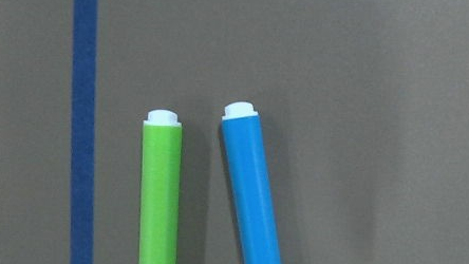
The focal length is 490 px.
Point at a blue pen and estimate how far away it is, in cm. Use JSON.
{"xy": [241, 129], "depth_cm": 19.7}
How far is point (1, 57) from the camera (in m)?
0.207
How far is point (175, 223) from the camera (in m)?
0.206
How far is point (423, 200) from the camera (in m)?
0.214
